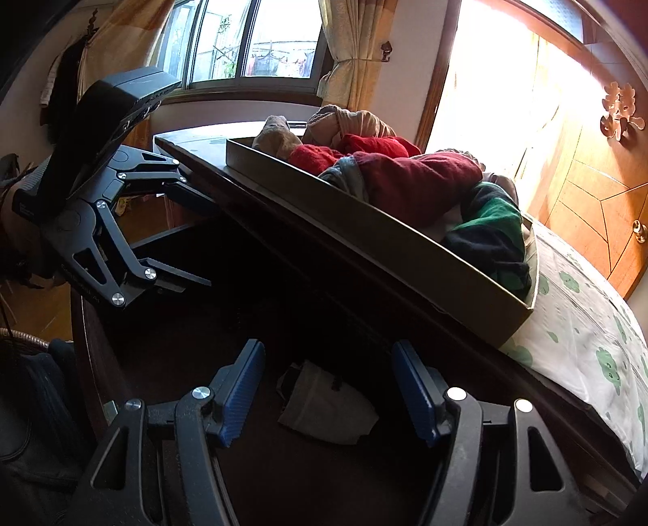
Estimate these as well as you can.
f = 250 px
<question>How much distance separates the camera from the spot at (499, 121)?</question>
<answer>165.6 centimetres.</answer>
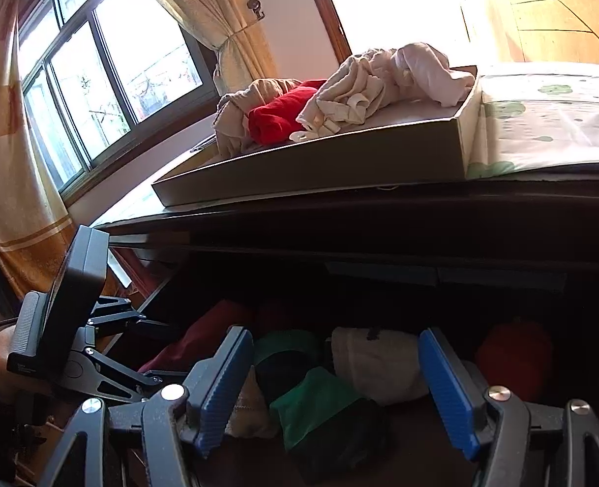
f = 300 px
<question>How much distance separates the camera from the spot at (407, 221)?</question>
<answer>13.3 centimetres.</answer>
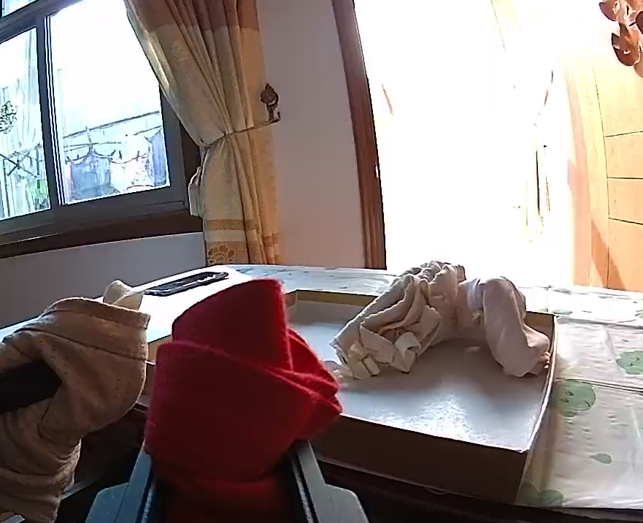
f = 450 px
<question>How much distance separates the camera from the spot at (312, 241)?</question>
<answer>125.4 centimetres.</answer>
